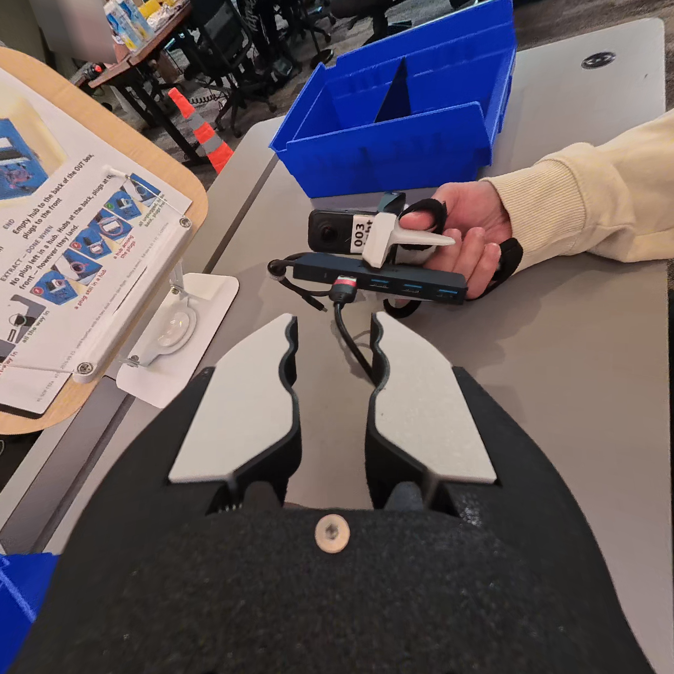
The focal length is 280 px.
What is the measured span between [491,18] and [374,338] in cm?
51.6

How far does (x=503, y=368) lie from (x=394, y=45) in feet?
1.62

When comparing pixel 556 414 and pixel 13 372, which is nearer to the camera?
pixel 556 414

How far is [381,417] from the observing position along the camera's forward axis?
75 mm

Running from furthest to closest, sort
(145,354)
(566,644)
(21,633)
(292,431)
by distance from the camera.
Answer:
(145,354) > (21,633) > (292,431) > (566,644)

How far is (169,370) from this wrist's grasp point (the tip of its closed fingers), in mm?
383

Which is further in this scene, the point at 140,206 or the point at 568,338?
the point at 140,206

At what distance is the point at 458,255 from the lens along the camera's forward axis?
0.24 meters

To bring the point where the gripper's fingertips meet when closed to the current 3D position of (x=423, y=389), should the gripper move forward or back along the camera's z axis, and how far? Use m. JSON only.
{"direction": "back", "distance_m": 0.059}

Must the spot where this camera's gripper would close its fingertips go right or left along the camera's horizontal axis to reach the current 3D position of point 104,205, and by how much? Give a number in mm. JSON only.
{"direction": "left", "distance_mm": 254}

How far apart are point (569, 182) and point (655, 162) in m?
0.06

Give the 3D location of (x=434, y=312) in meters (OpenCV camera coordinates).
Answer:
(0.107, -0.027, 0.310)

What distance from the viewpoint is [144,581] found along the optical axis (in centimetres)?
4.3

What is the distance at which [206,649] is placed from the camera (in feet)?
0.12

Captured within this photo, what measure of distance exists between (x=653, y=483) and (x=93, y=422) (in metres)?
0.65

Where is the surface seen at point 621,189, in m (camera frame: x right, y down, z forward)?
(0.232, -0.121, 0.231)

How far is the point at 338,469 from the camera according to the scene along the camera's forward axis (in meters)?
0.28

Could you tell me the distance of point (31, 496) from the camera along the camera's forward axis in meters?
0.42

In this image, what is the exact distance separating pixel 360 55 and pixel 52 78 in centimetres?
40.6

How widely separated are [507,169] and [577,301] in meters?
0.20

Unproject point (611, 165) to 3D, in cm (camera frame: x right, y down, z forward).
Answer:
(22.5, -14.0, 23.1)

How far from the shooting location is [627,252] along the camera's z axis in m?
0.25

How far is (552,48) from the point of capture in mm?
425

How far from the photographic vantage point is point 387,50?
42.8 cm

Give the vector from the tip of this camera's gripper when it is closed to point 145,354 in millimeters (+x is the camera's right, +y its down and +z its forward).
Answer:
(-311, 38, 318)

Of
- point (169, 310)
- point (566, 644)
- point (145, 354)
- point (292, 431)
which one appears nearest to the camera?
point (566, 644)

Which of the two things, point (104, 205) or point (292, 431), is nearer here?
point (292, 431)
